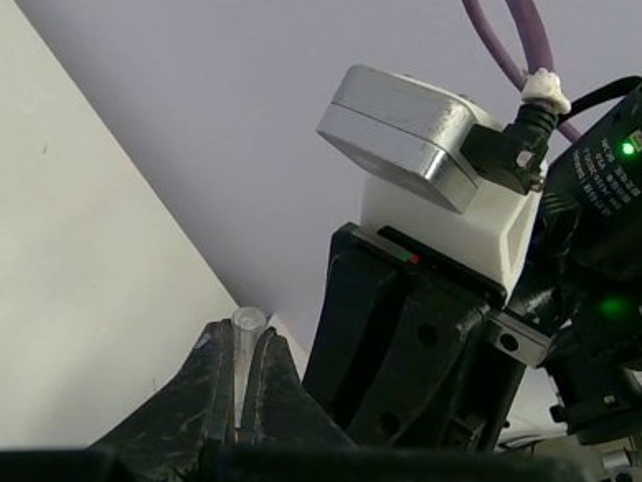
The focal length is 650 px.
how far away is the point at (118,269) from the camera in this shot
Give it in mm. Depth: 672 mm.
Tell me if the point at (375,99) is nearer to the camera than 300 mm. yes
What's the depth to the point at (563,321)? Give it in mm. Depth: 275 mm.
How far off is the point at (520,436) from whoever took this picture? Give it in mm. Around 548 mm.
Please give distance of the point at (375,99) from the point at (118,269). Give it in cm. My estimate is 53.9 cm.
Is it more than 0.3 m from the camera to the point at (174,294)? yes
